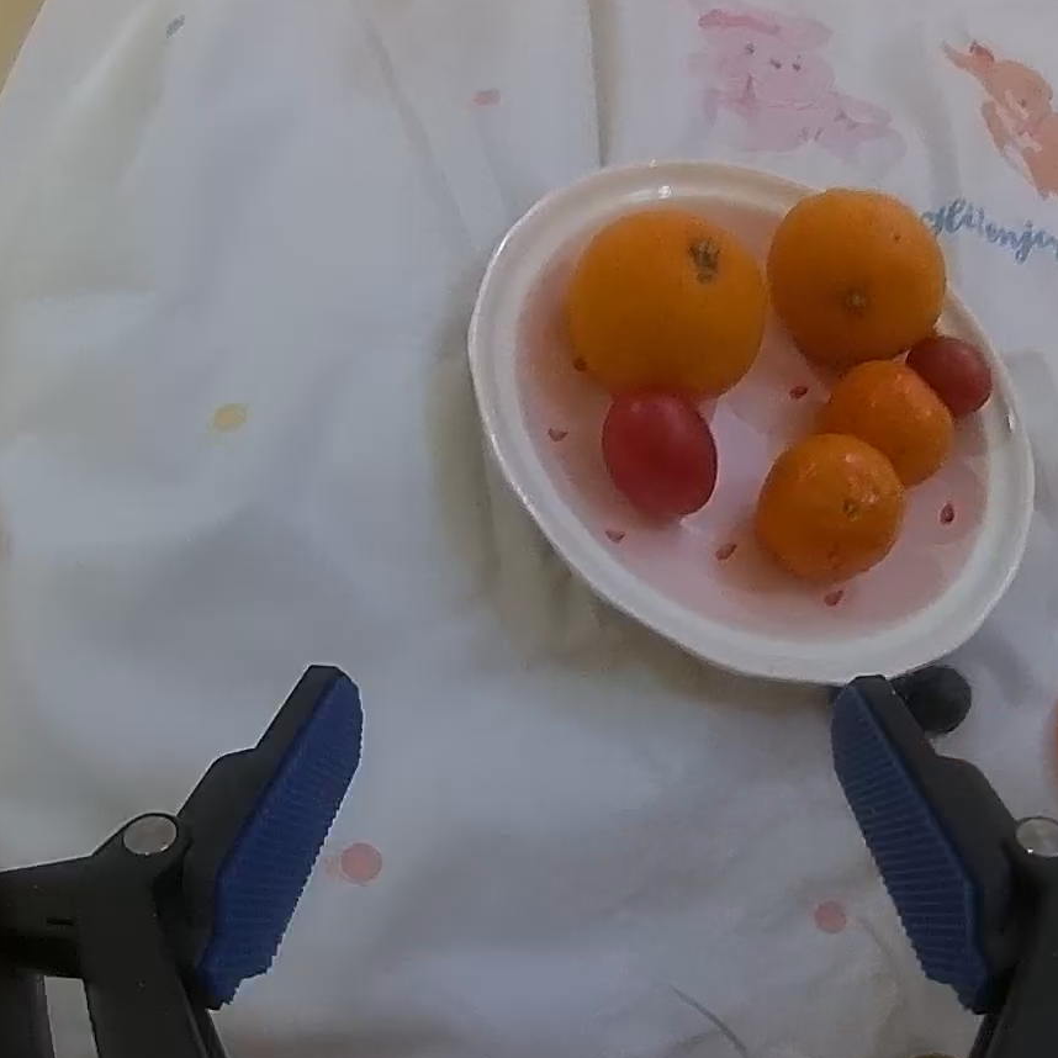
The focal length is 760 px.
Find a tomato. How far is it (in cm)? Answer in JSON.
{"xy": [661, 453], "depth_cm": 20.8}
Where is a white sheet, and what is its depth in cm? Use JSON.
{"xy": [586, 992], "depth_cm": 15.5}
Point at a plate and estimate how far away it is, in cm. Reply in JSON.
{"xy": [696, 580], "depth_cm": 21.8}
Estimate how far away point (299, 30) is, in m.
0.27
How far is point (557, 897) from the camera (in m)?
0.17
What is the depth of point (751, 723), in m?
0.20
